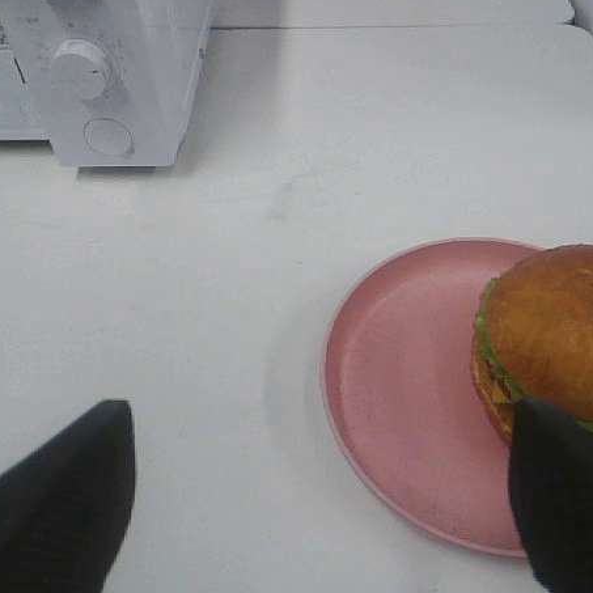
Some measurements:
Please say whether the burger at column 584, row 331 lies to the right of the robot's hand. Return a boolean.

true

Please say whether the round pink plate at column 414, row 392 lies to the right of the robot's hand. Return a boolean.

true

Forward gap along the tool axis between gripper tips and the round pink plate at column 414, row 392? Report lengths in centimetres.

24.2

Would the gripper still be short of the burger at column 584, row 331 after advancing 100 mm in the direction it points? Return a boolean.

true

